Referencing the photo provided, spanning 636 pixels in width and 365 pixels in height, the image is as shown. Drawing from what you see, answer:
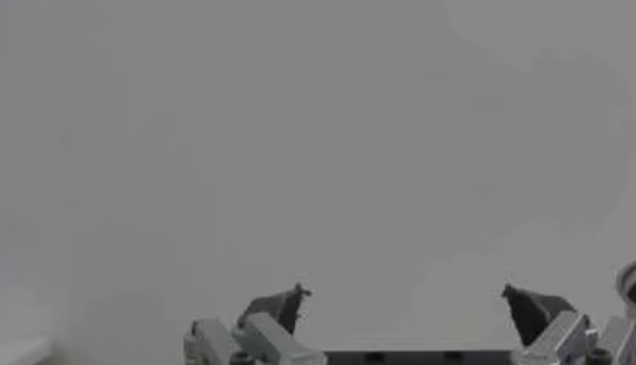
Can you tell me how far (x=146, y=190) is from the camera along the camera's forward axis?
2.144 ft

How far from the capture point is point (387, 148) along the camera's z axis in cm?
61.2

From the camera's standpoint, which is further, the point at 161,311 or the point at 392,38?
the point at 161,311

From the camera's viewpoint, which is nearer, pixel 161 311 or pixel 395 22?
pixel 395 22

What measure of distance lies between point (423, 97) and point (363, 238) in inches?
6.95

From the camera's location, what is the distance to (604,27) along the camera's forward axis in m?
0.565

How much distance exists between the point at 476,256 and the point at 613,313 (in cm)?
17.9

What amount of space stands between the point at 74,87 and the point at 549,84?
54.3cm

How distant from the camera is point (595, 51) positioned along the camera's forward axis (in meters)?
0.569

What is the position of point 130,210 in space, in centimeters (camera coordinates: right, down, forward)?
(-21.8, 3.2, 65.9)

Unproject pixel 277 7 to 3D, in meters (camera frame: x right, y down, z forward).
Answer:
(-0.043, -0.196, 0.609)

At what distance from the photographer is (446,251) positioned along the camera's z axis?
2.031 ft

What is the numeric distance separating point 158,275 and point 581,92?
535 mm

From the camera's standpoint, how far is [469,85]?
59.2cm

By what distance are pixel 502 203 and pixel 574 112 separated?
132 millimetres

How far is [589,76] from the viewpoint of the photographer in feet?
1.880

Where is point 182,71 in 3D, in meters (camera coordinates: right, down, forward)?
(-0.152, -0.127, 0.631)

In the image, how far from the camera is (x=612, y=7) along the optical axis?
561 millimetres

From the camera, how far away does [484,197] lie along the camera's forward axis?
605 millimetres

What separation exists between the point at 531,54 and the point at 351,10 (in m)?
0.208
